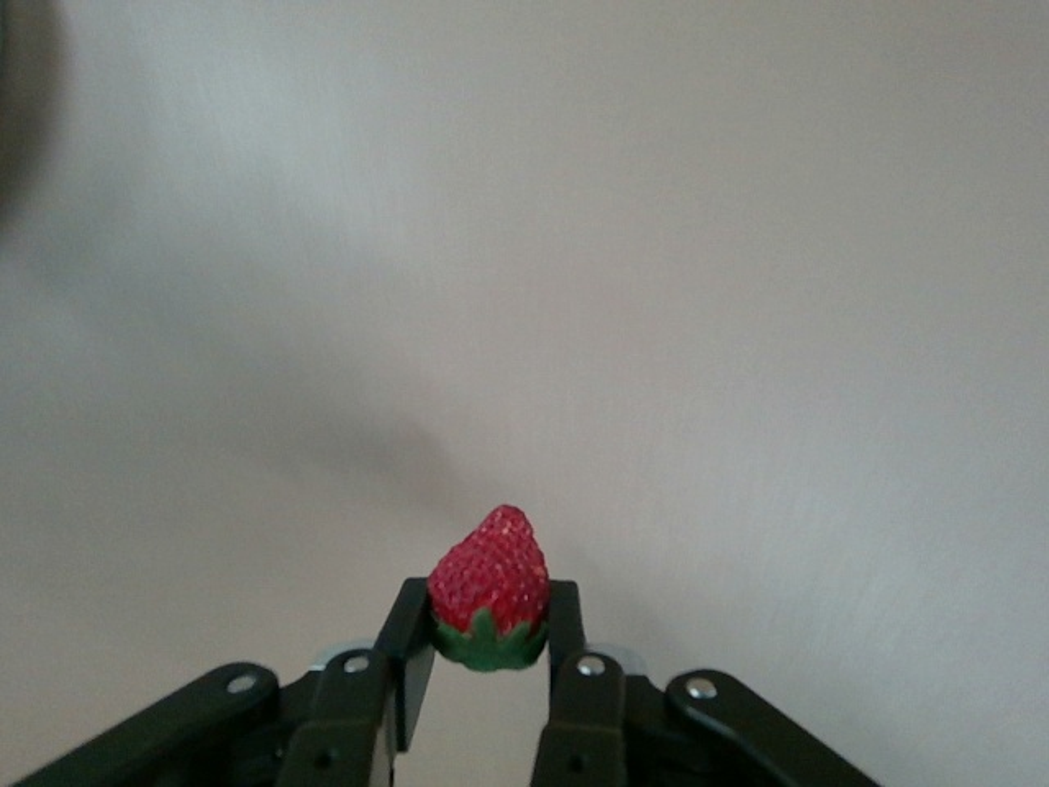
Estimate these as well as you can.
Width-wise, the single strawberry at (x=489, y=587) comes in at 1 inch.
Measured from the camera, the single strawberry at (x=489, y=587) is 6 inches away.
